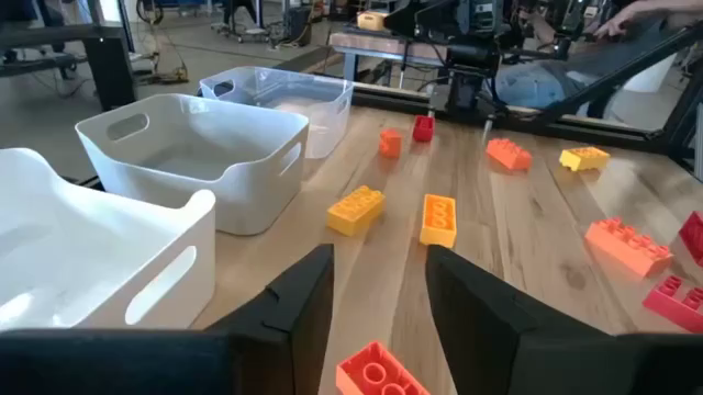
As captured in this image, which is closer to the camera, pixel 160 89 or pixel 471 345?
pixel 471 345

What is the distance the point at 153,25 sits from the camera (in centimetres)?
405.1

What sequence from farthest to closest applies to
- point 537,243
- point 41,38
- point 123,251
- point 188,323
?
point 41,38
point 537,243
point 123,251
point 188,323

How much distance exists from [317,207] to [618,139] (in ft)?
1.87

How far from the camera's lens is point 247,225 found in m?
0.33

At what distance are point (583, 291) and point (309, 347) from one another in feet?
1.05

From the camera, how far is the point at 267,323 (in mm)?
60

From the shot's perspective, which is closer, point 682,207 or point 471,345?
point 471,345

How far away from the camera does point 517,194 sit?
17.59 inches

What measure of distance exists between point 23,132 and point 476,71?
3.02 metres

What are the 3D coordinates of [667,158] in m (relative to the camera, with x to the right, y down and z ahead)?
(0.535, -0.072, 0.601)

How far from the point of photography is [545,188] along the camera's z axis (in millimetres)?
468

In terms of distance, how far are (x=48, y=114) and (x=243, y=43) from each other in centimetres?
203.4

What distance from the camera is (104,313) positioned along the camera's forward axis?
160 millimetres

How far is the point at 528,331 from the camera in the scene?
60mm

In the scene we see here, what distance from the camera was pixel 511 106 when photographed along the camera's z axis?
65.9 centimetres

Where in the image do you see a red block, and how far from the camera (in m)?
[376,369], 0.205 m

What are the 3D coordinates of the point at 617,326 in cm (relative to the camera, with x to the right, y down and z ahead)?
(20.6, 9.8, 27.5)
